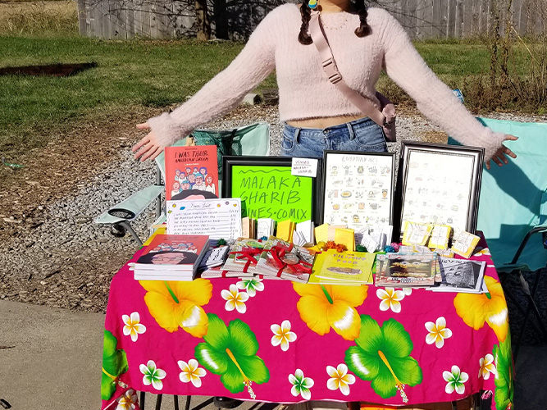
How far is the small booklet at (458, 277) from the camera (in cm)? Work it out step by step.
Edge pixels: (432, 287), (485, 292)
True size ≈ 17.4 cm
Size in the image = √((485 - 432)² + (292 - 287)²) = 53 px
Focal length ≈ 770 px
Depth = focal length · true size / size in the image = 770 · 17.4 / 53 = 252.8 cm
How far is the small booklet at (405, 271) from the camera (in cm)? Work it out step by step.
Edge pixels: (375, 270), (436, 269)
True size ≈ 20.0 cm
Size in the image = √((436 - 375)² + (270 - 269)²) = 61 px
Depth = focal length · true size / size in the image = 770 · 20.0 / 61 = 252.5 cm
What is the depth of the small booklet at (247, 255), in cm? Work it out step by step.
Edge pixels: (224, 275), (265, 244)
True size ≈ 17.7 cm
Size in the image = √((265 - 224)² + (275 - 244)²) = 51 px
Depth = focal length · true size / size in the image = 770 · 17.7 / 51 = 267.2 cm
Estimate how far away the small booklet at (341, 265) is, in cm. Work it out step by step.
Edge pixels: (312, 266), (372, 270)
True size ≈ 19.8 cm
Size in the image = √((372 - 312)² + (270 - 266)²) = 60 px
Depth = focal length · true size / size in the image = 770 · 19.8 / 60 = 254.1 cm
